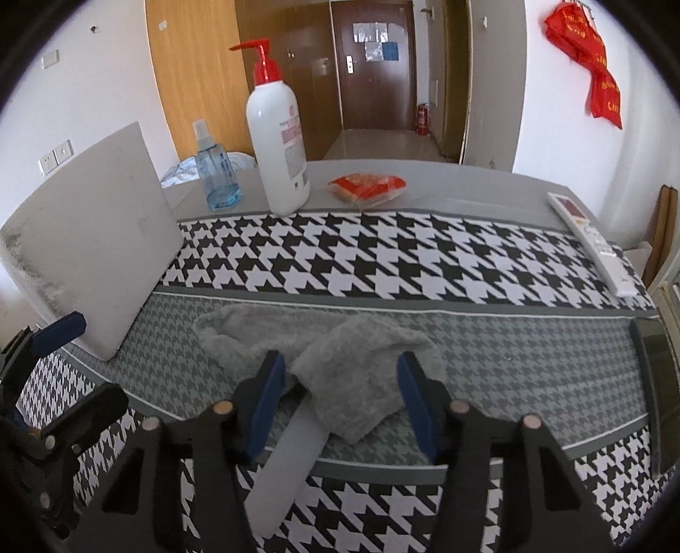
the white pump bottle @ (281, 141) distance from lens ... 21.8 cm
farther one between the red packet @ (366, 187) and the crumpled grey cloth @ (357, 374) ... the red packet
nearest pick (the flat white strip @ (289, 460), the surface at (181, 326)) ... the flat white strip @ (289, 460)
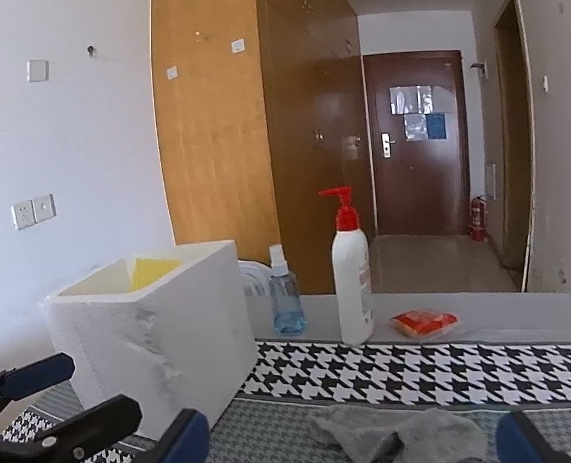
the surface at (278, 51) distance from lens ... 161.1 cm
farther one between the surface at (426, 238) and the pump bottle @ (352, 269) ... the surface at (426, 238)
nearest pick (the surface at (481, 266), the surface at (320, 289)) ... the surface at (320, 289)
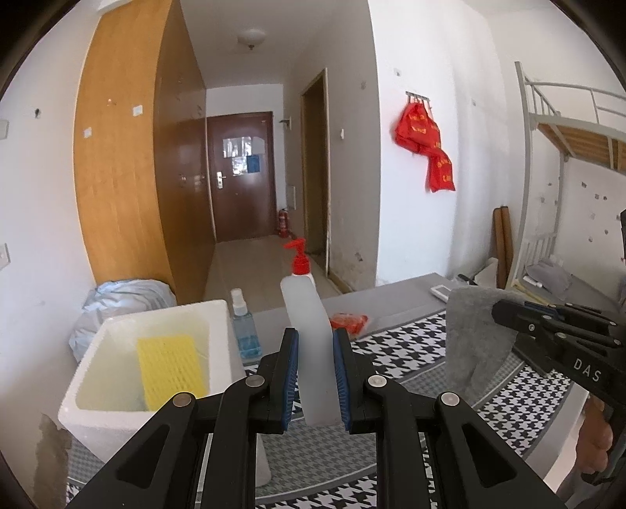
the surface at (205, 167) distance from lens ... 305.8 cm
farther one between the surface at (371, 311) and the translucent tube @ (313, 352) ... the surface at (371, 311)
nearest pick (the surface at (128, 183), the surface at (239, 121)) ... the surface at (128, 183)
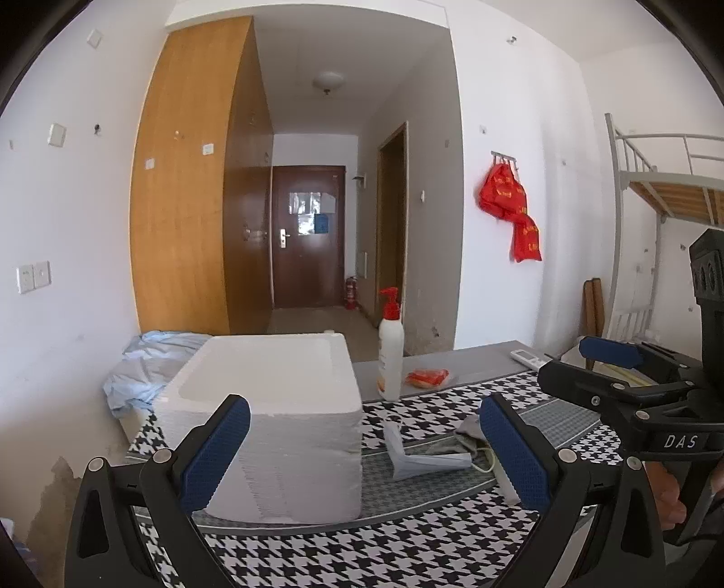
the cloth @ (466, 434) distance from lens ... 33.9 cm
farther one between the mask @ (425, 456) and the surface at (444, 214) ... the surface at (444, 214)
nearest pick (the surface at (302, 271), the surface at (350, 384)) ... the surface at (350, 384)
